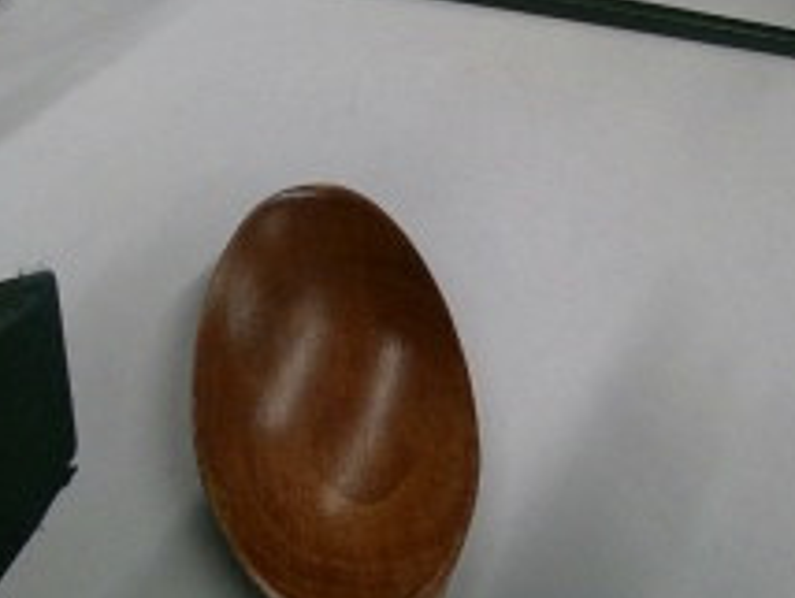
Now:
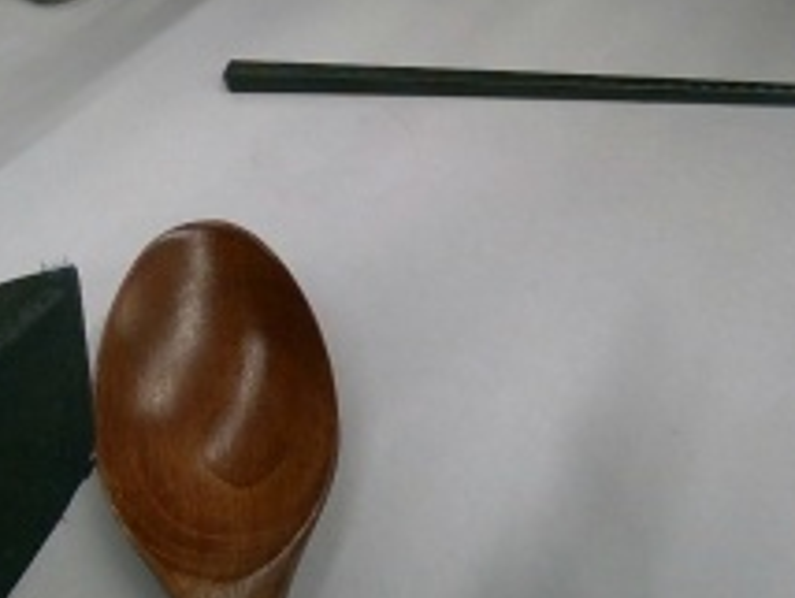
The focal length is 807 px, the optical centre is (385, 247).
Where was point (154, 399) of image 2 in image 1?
[262, 393]
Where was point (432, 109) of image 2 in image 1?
[547, 62]
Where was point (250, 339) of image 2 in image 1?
[373, 329]
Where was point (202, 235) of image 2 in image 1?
[316, 201]
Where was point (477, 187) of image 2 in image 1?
[602, 157]
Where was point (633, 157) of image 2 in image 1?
[772, 133]
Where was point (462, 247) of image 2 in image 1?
[590, 226]
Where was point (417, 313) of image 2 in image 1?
[545, 302]
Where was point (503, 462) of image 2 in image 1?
[651, 483]
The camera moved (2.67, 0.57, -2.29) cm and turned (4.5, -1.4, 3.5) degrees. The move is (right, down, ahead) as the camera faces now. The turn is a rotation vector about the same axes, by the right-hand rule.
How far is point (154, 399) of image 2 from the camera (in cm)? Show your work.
Match in image 1: (262, 393)
Lens distortion: small
Corrected for the turn = (262, 393) rotated by (-4.5, 1.4, -3.5) degrees = (291, 466)
Disparity in x = 291 − 154 = 137 px
Pixels from centre = 291 − 385 = -94 px
Depth = (focal length × move right − pixels from centre × move ahead) / disparity = (807 × 2.67 − (-94) × (-2.29)) / 137 = (2154.69 − 215.26) / 137 = 1939.43 / 137 = 14.2 cm
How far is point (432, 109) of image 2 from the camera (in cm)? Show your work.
Match in image 1: (547, 62)
Lens distortion: small
Corrected for the turn = (547, 62) rotated by (-4.5, 1.4, -3.5) degrees = (555, 117)
Disparity in x = 555 − 432 = 123 px
Pixels from centre = 555 − 385 = 170 px
Depth = (focal length × move right − pixels from centre × move ahead) / disparity = (807 × 2.67 − 170 × (-2.29)) / 123 = (2154.69 − (-389.3)) / 123 = 2543.99 / 123 = 20.7 cm
